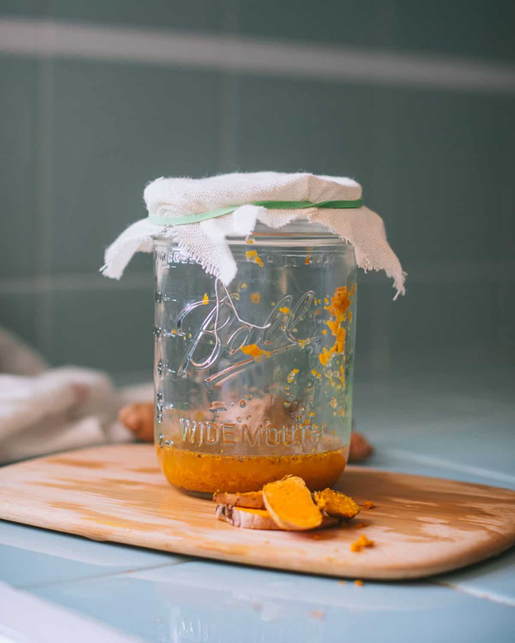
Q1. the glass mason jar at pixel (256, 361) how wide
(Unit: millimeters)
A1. 88 mm

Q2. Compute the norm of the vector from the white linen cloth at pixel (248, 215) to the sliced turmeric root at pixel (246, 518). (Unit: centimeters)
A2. 12.6 cm

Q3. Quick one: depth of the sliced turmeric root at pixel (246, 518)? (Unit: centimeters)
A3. 54.5 cm

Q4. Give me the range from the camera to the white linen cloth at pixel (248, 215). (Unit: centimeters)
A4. 54.9 cm

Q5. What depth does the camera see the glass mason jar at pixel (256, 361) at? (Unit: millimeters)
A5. 578 mm

